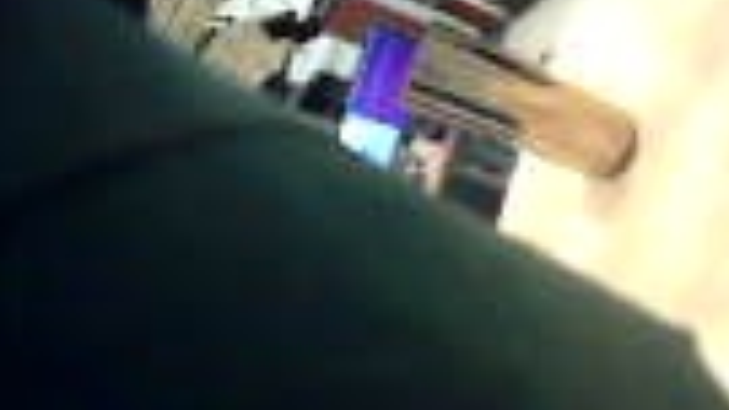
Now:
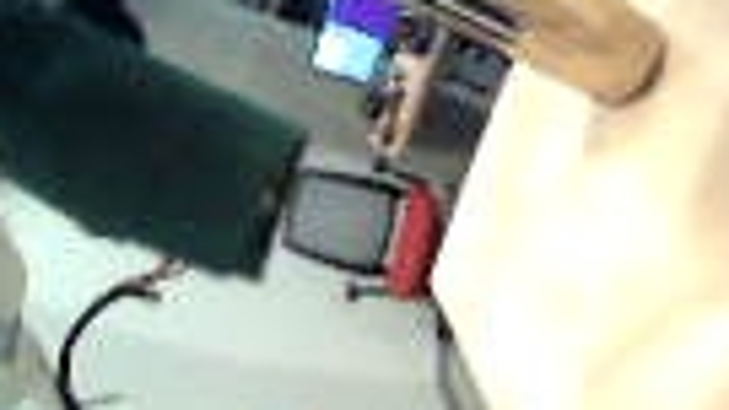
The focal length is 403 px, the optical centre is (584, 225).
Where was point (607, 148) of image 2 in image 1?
[602, 214]
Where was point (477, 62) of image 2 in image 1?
[487, 146]
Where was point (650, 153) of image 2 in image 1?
[631, 211]
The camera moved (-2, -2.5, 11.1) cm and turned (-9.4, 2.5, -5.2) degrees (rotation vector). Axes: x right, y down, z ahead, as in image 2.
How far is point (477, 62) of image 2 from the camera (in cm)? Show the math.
In image 1: (487, 146)
Lens distortion: too large to triangulate
Depth by eye ≈ 219.2 cm
